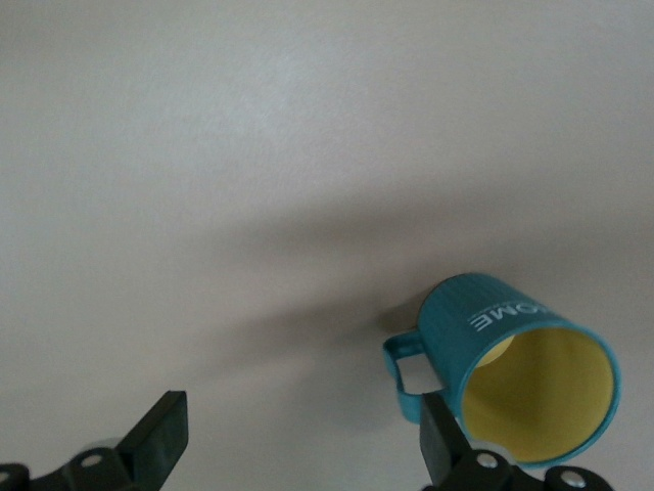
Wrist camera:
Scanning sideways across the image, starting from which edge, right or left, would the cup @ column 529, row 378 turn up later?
left
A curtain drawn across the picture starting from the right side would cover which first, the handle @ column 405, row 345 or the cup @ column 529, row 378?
the cup
